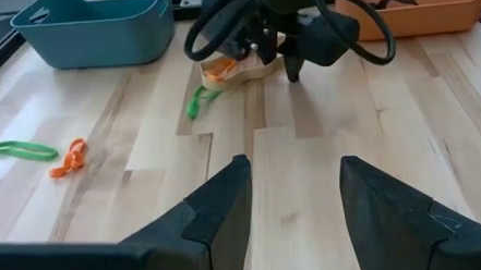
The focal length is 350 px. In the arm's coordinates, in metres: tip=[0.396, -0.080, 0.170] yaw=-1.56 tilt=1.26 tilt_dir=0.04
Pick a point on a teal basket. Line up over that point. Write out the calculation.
Teal basket: pixel (110, 33)
Going straight down, the gripper lands: below the image
Error right in the image ≈ -0.220 m
Error up in the image ≈ 0.344 m
Image right, in the arm's axes = (cos(yaw), sin(yaw)) = (cos(-1.56), sin(-1.56)) = (0.011, -1.000)
Image up, in the arm's axes = (-sin(yaw), cos(yaw)) = (1.000, 0.011)
Move = error right × image right + error up × image up = -0.220 × (0.011, -1.000) + 0.344 × (1.000, 0.011) = (0.342, 0.224) m
New position = tip + move = (0.396, -0.080) + (0.342, 0.224) = (0.738, 0.144) m
Length of the move = √(0.342² + 0.224²) = 0.409 m
Lined up before moving (within 0.02 m)? 0.409 ≥ 0.02, so no
